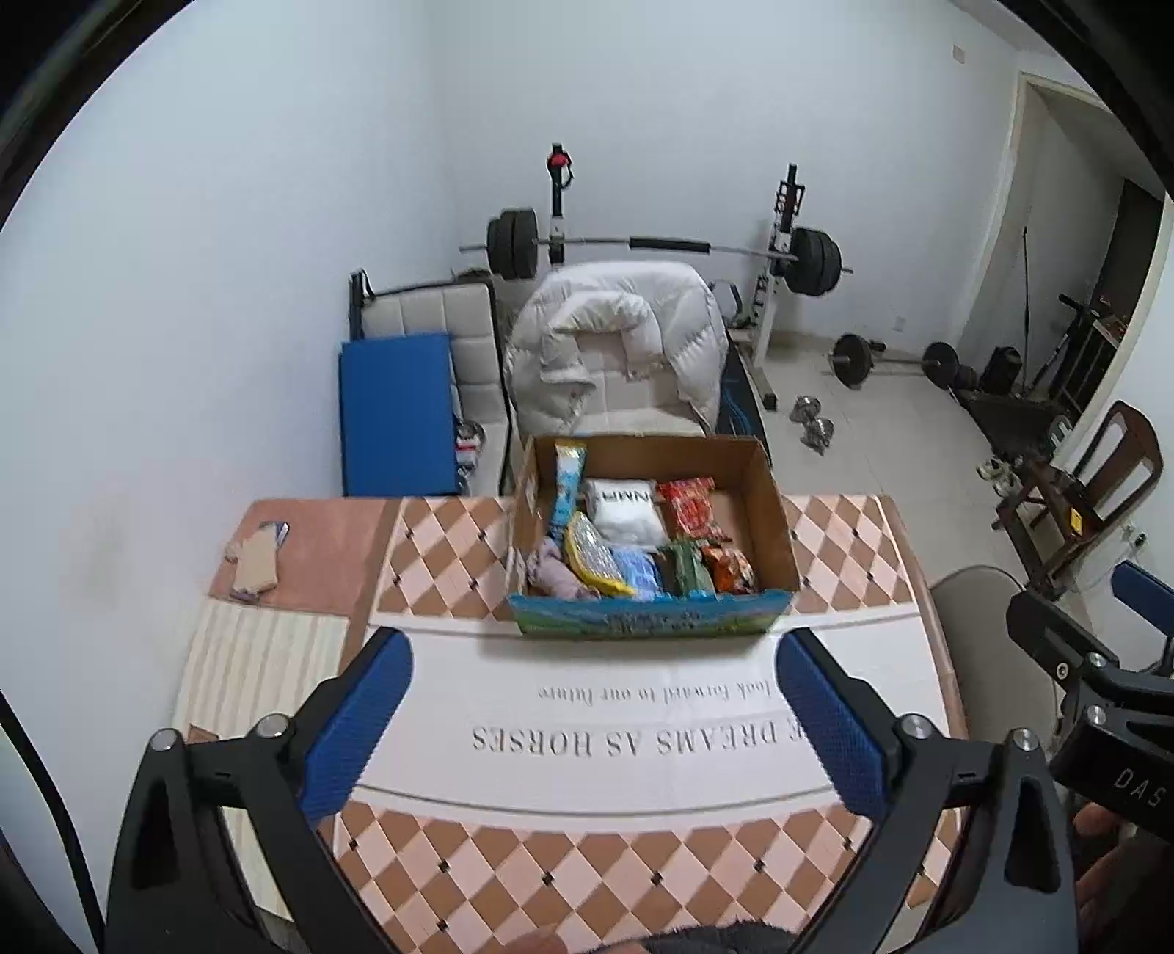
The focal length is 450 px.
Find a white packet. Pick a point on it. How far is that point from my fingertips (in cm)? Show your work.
Where the fingertips would meet: pixel (591, 616), depth ≈ 13.1 cm
White packet: pixel (624, 507), depth ≈ 59.5 cm
Ahead = object depth - fingertip depth = 59.5 - 13.1 = 46.4 cm
Right of the fingertips ≈ 4.3 cm
Down from the fingertips ≈ -2.4 cm
Distance = √(ahead² + right² + down²) = √(46.4² + 4.3² + (-2.4)²) = 46.7 cm
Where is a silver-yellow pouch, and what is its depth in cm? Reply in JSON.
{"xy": [593, 562], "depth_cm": 53.7}
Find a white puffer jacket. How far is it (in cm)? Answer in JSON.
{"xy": [693, 324], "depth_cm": 107.7}
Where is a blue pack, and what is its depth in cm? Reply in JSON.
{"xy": [640, 571], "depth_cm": 55.9}
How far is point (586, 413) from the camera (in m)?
1.222
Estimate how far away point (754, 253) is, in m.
1.616
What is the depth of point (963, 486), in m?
1.637
